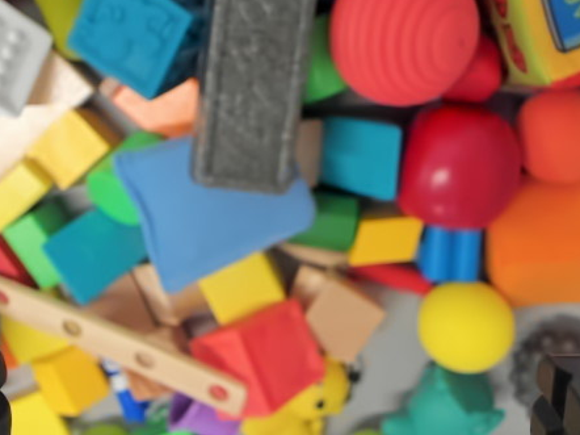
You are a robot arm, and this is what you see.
Input: From where this photo was taken, how far away is the spot at column 428, row 287 (meters)? Round it.
Output: about 0.45 m
Input: How long would a straight line from the grey eraser seen at column 255, row 62 to the red block seen at column 261, row 355 be (meters)? Round it.
Output: about 0.18 m
Input: How far off is the spot at column 45, row 189 from whoever took this picture (meters)? Round it.
Output: about 0.41 m
Input: So which is further, the spot at column 344, row 414 or the red block seen at column 261, row 355?
Output: the spot at column 344, row 414
